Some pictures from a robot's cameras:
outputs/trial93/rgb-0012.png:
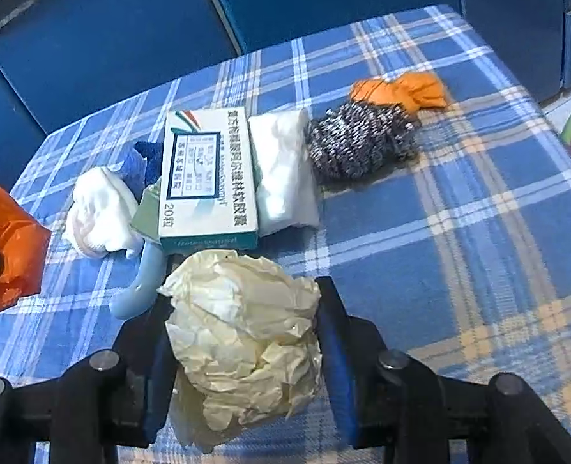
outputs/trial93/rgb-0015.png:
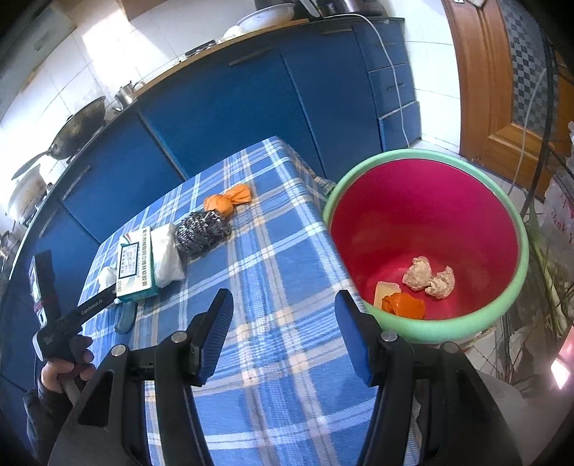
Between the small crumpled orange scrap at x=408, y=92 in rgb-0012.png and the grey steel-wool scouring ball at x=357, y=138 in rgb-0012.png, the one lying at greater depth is the small crumpled orange scrap.
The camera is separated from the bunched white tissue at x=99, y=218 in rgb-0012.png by 9.7 inches.
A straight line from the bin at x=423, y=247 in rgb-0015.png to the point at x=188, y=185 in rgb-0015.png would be 18.8 inches long.
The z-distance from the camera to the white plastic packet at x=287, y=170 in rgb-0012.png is 8.1 inches.
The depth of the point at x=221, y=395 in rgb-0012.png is 3.8 inches.
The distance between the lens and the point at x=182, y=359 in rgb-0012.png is 3.8 inches.
